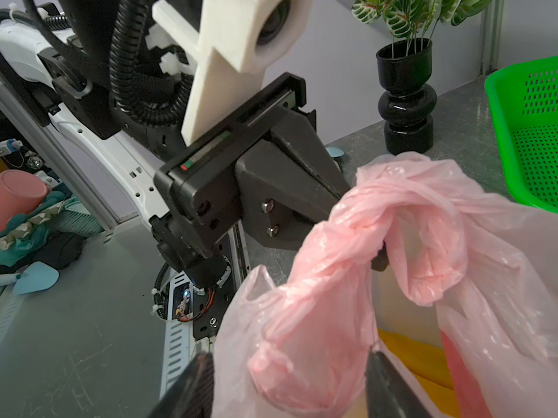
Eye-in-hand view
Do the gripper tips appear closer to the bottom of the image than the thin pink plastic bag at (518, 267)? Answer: yes
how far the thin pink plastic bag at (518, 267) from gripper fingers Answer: approx. 9.5 cm
